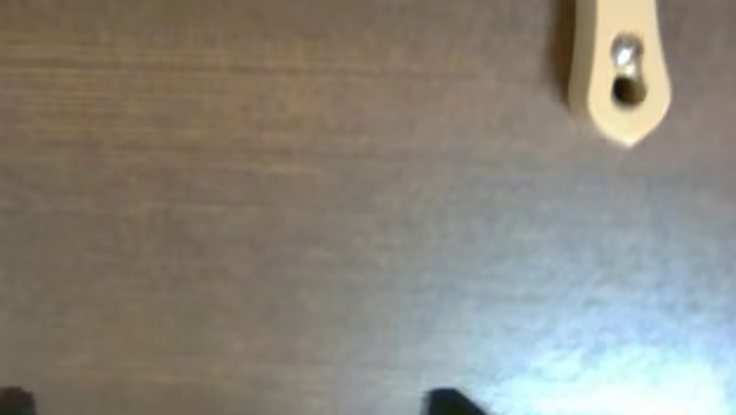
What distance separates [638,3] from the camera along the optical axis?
0.24 metres

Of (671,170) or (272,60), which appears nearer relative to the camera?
(272,60)

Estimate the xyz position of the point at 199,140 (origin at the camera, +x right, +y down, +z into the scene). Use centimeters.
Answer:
(-5.5, -2.2, 24.5)

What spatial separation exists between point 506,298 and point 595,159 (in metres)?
0.05

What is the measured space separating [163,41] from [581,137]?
13.8 centimetres

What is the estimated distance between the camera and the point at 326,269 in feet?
0.85

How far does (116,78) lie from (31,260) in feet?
0.23

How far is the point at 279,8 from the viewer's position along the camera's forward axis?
0.24 meters

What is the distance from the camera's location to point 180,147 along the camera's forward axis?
9.63 inches

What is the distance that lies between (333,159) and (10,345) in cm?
12.8

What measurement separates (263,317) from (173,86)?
0.08 metres

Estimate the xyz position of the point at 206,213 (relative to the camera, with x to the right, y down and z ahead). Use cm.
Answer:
(-5.4, 0.2, 25.0)

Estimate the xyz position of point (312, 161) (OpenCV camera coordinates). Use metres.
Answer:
(-0.019, -0.015, 0.252)

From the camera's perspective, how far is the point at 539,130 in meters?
0.26

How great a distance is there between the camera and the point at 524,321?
0.27 meters

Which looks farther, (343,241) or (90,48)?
(343,241)

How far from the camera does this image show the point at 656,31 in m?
0.24

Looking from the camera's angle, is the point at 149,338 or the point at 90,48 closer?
the point at 90,48

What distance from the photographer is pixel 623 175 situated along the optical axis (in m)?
0.27

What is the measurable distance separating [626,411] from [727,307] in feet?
0.16

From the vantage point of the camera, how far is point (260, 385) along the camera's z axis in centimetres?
26.6
